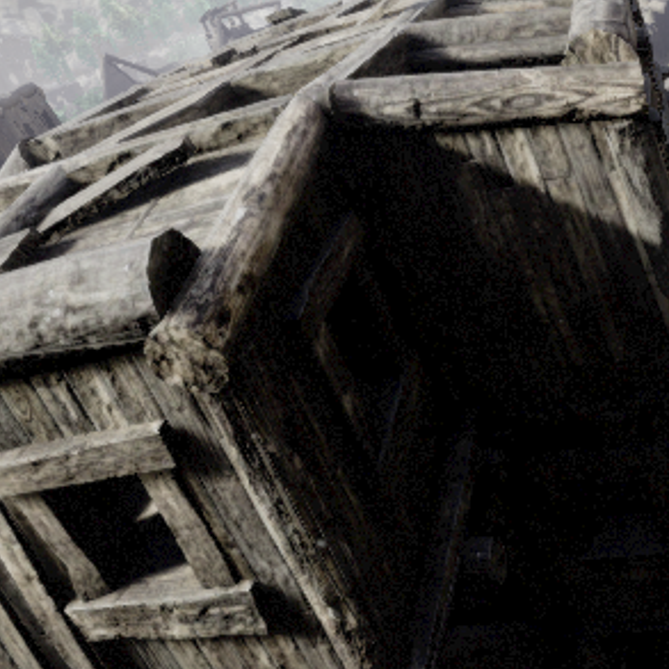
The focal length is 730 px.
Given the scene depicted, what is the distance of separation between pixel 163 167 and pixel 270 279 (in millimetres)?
1568

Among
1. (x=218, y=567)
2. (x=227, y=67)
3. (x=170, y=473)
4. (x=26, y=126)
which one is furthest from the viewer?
(x=26, y=126)

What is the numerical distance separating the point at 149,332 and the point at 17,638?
291 cm

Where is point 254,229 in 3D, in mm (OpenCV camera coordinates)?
(-435, -633, 4335)

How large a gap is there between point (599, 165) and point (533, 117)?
2.00 ft

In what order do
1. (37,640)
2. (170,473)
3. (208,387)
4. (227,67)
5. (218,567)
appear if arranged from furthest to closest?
1. (227,67)
2. (37,640)
3. (218,567)
4. (170,473)
5. (208,387)

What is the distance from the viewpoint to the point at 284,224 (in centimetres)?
457

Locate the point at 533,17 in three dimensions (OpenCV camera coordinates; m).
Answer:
(1.90, -3.11, 6.53)

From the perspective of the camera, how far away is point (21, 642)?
579cm

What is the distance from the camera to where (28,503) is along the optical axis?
16.4ft

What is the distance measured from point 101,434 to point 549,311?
128 inches

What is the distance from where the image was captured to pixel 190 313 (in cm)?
383

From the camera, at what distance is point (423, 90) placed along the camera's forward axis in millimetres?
5147

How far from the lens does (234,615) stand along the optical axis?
4.84 metres

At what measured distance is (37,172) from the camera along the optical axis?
6.63 m

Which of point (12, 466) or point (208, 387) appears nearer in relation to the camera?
point (208, 387)

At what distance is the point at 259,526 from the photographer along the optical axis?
4.50m

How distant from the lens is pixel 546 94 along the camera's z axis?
4787 millimetres

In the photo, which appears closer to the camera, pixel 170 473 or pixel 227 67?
pixel 170 473

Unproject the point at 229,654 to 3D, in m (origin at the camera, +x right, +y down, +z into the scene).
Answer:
(-0.58, 1.94, 5.26)

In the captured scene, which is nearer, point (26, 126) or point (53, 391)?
point (53, 391)

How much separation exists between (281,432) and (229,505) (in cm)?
57

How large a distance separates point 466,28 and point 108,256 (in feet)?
14.9
